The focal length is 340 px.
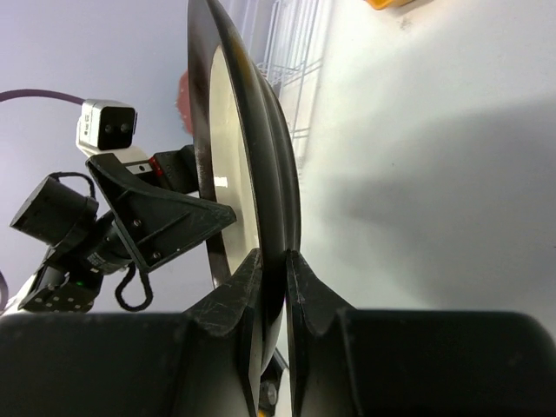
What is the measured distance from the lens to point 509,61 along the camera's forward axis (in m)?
0.231

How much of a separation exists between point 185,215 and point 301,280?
17.6 cm

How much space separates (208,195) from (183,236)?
0.062 m

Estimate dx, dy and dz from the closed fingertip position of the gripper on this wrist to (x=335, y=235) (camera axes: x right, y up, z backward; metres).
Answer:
(0.074, -0.014, -0.269)

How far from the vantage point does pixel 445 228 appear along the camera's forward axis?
0.863 ft

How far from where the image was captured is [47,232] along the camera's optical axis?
31.0 centimetres

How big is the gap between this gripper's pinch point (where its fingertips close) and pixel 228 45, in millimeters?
85

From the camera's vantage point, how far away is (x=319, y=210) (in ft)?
1.539

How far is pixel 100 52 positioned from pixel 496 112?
0.762m

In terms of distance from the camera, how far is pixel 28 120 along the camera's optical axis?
2.253 feet

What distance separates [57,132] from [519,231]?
2.630 ft

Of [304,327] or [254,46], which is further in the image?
[254,46]

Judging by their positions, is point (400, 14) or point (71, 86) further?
point (71, 86)

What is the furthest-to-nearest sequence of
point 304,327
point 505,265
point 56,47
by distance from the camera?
point 56,47
point 505,265
point 304,327

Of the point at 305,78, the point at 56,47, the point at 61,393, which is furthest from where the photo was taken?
the point at 56,47

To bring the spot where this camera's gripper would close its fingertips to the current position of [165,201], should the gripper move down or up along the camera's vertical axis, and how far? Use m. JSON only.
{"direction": "up", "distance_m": 0.025}

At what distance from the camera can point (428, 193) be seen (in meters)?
0.284

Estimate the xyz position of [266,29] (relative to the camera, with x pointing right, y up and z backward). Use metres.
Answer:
(-0.021, 0.426, -0.814)

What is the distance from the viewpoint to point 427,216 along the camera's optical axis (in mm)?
281

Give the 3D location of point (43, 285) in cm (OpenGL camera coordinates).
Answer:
(-24.2, -8.2, -35.3)

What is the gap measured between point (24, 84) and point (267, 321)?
807 mm

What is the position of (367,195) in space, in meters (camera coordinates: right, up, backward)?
(0.100, 0.013, -0.367)

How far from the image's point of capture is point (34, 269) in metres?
0.696

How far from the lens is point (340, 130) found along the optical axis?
1.453ft

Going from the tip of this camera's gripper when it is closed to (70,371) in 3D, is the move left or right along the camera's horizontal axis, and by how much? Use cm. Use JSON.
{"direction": "left", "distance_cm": 1.9}

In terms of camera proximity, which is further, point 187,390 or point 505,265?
point 505,265

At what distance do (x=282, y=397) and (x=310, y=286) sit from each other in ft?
1.541
